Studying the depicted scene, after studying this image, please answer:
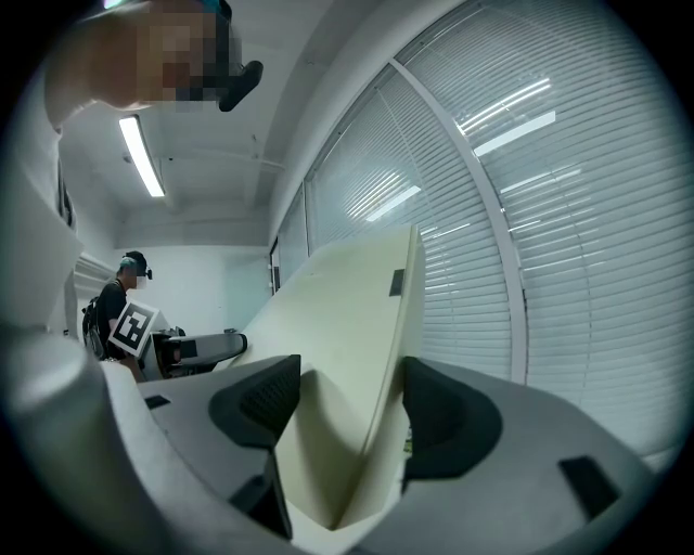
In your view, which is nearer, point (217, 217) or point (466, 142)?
point (466, 142)

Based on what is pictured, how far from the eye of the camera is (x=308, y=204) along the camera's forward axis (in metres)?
1.268

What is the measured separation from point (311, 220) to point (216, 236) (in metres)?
2.583

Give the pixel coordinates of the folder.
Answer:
(347, 326)

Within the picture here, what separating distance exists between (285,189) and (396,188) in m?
1.834

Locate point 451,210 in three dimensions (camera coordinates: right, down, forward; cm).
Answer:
(29.5, -18.7, 41.0)

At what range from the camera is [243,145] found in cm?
169.6

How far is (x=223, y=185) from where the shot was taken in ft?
7.627

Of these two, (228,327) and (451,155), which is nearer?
(451,155)

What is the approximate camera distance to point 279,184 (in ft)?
7.411

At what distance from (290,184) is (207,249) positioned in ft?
6.824

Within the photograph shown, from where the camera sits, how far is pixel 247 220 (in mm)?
2910

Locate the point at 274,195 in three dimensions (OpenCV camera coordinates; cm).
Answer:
(-129.1, -139.3, 254.1)

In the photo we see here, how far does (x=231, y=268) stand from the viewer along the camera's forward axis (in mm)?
2577

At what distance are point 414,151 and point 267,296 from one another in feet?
9.833

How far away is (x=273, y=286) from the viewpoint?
9.462 feet

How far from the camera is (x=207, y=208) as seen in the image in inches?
99.05

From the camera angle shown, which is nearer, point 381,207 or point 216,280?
point 381,207
